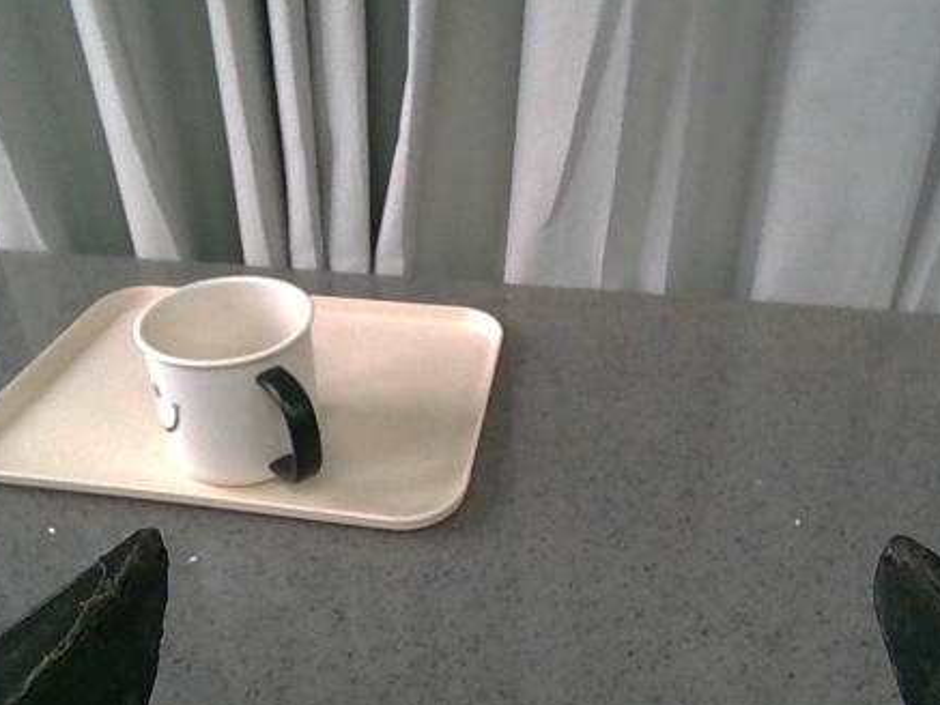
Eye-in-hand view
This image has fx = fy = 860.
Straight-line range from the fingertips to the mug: 35.0 cm.
